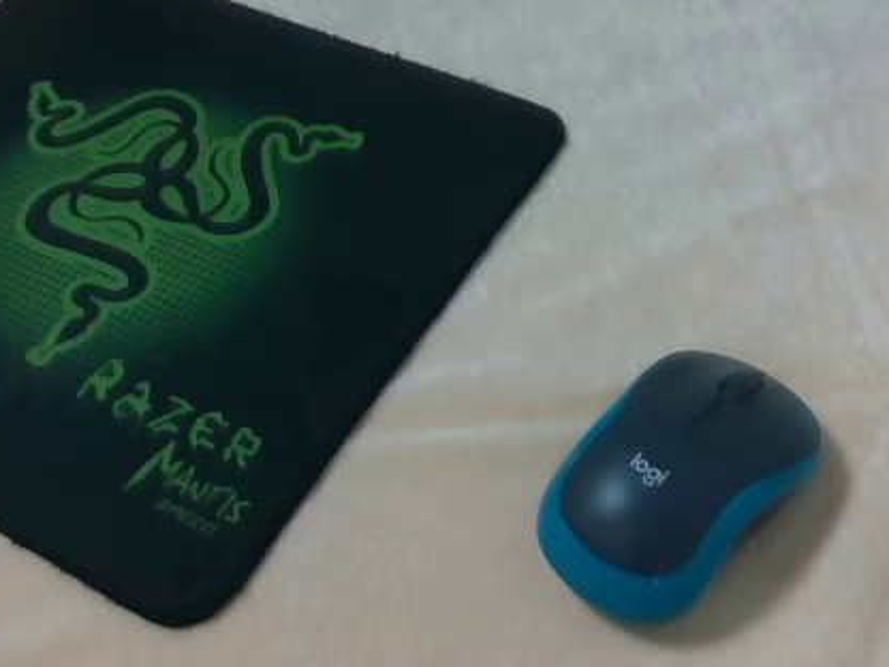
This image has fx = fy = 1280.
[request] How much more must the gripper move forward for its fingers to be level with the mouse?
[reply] About 22.3 cm.
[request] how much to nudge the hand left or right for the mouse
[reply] Right 8.0 cm.
